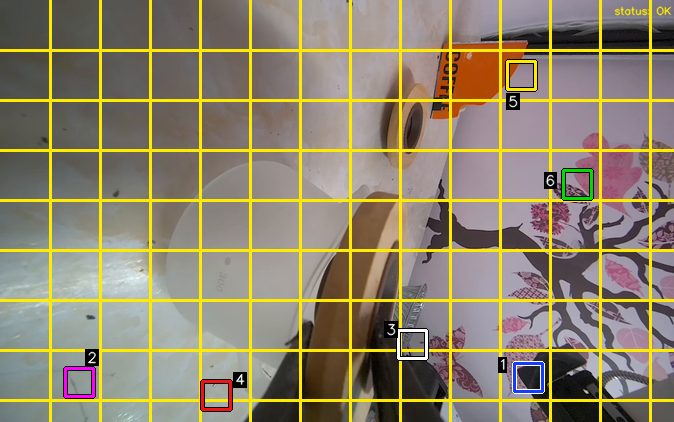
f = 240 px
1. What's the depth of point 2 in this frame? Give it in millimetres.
~109 millimeters
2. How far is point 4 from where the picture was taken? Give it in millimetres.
~182 millimeters
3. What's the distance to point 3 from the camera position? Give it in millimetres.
~767 millimeters
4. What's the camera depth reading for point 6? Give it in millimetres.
~580 millimeters
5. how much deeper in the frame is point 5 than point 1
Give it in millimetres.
~386 millimeters
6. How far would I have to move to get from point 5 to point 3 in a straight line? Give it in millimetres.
~811 millimeters
